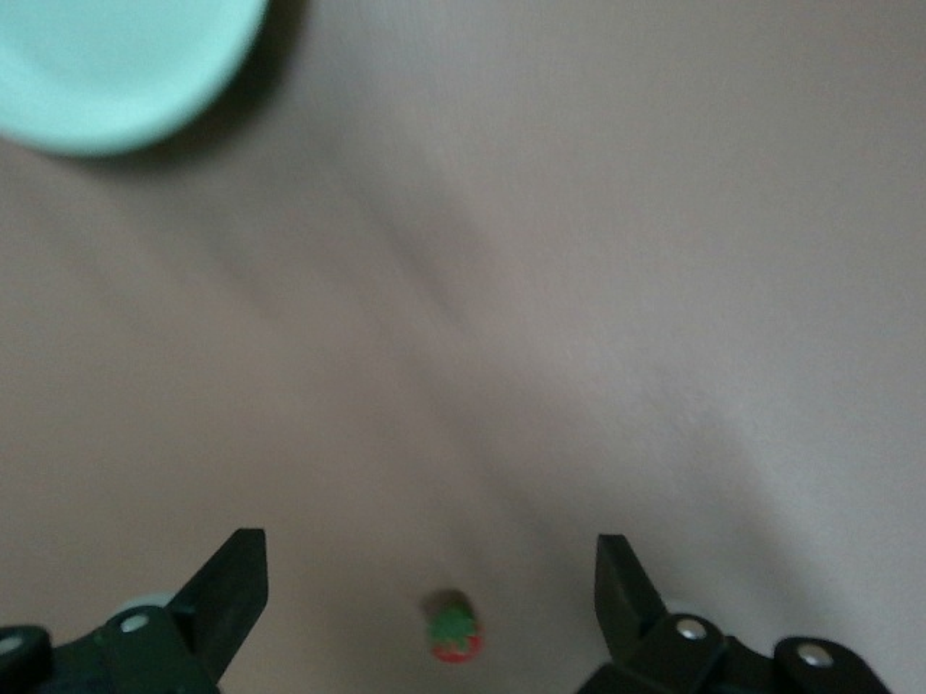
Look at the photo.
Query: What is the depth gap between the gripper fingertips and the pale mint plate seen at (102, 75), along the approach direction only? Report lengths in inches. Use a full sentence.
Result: The forward distance from the fingertips along the tool axis to the pale mint plate seen at (102, 75) is 4.8 in.
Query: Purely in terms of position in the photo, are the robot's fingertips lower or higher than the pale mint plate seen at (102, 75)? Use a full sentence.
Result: The robot's fingertips are lower in the photo.
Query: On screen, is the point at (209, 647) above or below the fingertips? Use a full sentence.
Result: The point at (209, 647) appears below the fingertips in the frame.
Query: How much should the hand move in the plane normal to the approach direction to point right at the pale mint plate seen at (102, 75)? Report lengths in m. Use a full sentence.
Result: To line the gripper up with the pale mint plate seen at (102, 75) in its own frame, it should move 0.167 m left and 0.187 m up.
